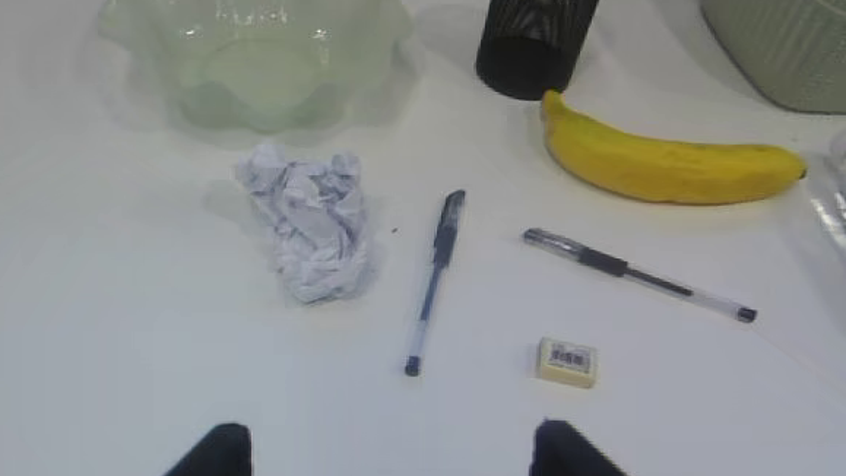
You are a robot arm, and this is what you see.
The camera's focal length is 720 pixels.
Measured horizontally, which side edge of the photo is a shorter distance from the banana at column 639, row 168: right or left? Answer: right
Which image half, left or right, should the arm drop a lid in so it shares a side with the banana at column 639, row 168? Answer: right
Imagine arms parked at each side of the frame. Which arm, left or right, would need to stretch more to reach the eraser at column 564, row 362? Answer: left
